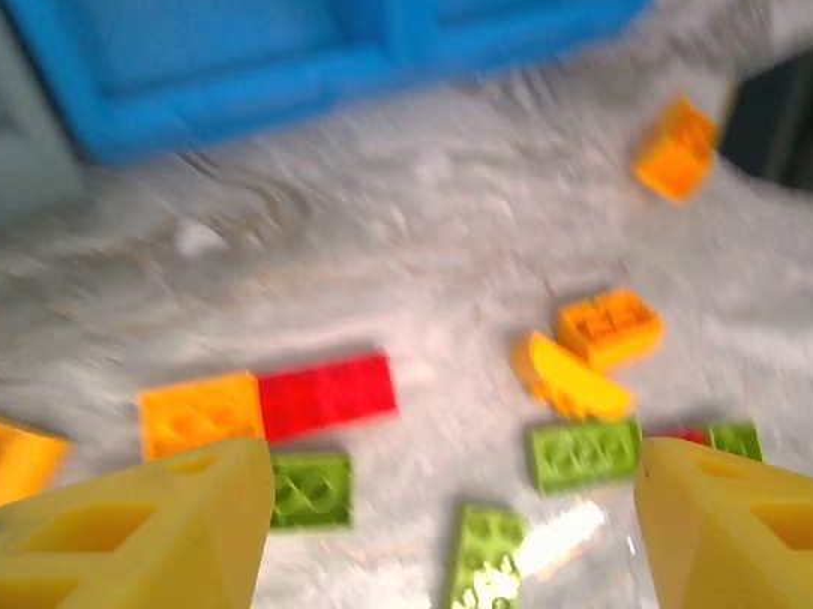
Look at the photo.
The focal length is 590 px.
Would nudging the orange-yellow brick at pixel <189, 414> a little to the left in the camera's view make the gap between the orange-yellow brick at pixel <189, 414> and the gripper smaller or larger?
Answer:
larger
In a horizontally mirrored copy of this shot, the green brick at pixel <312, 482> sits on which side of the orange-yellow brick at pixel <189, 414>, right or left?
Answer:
left
